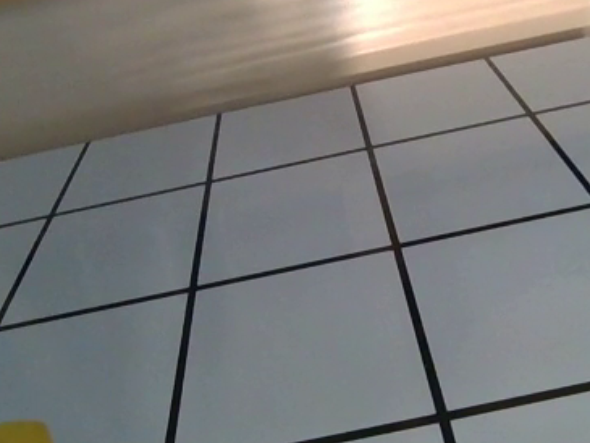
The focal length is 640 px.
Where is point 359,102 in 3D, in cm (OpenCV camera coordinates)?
(4.6, -8.3, 44.4)

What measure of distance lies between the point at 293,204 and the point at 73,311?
0.124 metres

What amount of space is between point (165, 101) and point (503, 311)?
335 millimetres

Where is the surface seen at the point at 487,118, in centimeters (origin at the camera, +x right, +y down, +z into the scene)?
(11.9, -6.4, 38.6)

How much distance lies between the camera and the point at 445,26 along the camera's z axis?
0.481 meters

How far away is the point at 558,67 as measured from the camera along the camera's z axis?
0.423 meters

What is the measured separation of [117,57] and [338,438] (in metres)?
0.357

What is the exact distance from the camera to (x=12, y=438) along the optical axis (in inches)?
3.49

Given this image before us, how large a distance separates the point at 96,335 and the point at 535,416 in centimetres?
19.6

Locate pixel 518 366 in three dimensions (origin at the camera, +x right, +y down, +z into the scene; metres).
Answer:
(0.083, 0.054, 0.231)

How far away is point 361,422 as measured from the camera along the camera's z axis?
0.748 feet

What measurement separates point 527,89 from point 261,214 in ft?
0.646

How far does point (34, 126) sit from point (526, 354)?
416 millimetres

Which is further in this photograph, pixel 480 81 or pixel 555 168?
pixel 480 81

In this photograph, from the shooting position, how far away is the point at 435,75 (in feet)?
1.494

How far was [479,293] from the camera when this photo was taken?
267mm

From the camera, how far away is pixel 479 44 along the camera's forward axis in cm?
48.9

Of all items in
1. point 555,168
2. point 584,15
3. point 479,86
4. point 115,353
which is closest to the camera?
point 115,353

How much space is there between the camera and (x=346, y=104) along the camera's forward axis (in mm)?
446

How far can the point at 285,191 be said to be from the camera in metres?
0.368

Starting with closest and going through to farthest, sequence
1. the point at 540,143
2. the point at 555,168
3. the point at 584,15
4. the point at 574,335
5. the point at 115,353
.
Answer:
the point at 574,335 < the point at 115,353 < the point at 555,168 < the point at 540,143 < the point at 584,15

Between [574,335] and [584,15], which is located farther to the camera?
[584,15]

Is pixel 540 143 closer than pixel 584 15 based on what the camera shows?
Yes
